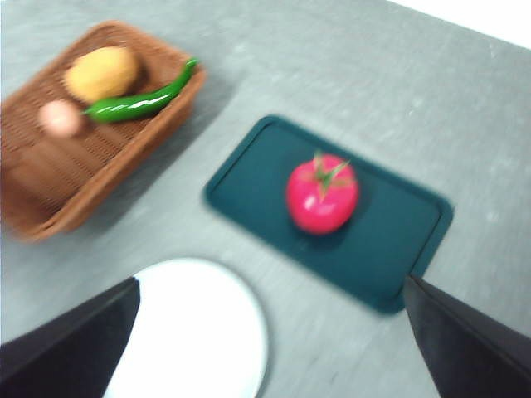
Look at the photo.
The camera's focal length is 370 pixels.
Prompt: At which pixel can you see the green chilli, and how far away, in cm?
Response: [139, 101], 48.4 centimeters

